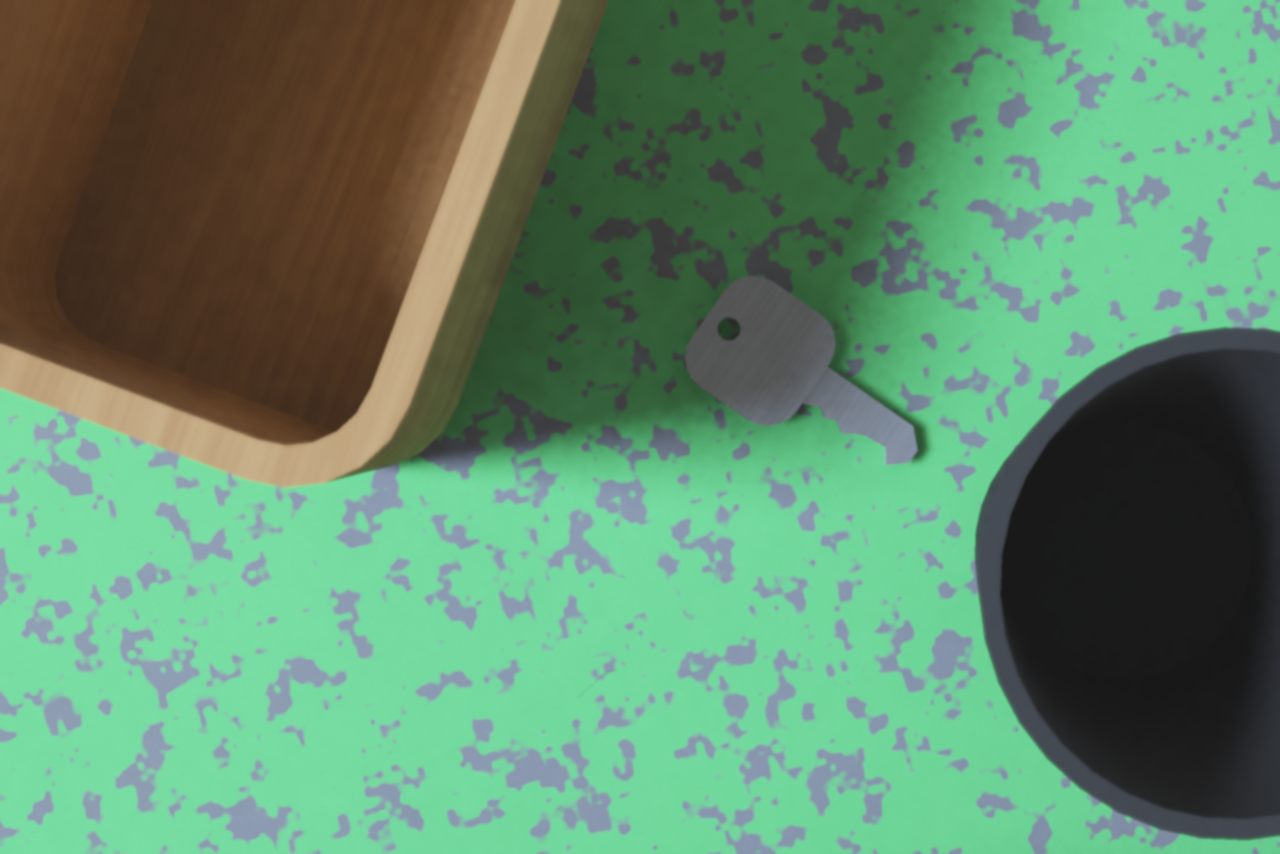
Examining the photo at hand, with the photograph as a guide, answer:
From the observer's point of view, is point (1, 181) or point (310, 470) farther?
point (1, 181)

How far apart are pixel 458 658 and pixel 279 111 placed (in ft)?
0.325

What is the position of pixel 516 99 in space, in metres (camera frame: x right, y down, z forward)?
(-0.017, -0.045, 0.316)

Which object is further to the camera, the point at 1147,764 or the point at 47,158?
the point at 47,158

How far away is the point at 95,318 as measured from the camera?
15.69 inches

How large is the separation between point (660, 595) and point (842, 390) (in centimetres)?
4.7

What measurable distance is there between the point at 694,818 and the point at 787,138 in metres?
0.119

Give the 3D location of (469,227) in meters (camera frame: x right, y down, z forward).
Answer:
(-0.023, -0.027, 0.316)

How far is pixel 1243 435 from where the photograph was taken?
1.237 ft

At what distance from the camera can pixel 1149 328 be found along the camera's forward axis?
1.317 ft

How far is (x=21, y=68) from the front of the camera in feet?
1.119

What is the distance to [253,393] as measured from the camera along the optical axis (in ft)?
1.308

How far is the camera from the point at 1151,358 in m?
0.323

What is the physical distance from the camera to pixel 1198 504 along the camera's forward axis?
398 millimetres

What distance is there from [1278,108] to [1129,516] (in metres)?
0.075

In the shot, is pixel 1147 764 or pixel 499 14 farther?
pixel 499 14

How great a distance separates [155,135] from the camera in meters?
0.398

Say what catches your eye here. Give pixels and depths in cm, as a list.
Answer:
- key [785,367]: 39.8 cm
